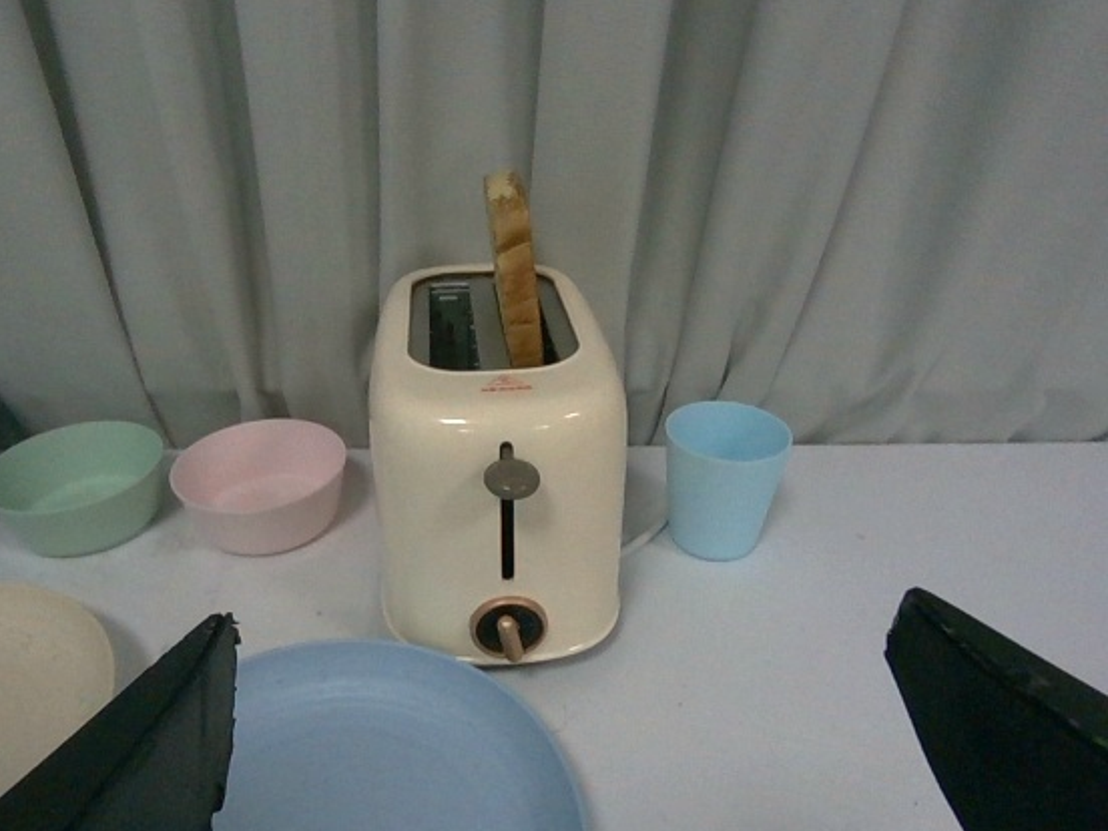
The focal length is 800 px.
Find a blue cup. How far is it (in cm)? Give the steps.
Pixel: (703, 488)
Edge pixels: (728, 402), (728, 559)
Size in pixels = 559 - 402 = 157 px
Actual size ≈ 10.1 cm
Depth = focal length · actual size / size in pixels = 800 · 10.1 / 157 = 51.5 cm
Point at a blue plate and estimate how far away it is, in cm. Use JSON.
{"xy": [396, 781], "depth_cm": 37.1}
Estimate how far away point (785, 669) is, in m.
0.43
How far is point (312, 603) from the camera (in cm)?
48.3
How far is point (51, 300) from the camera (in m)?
0.55
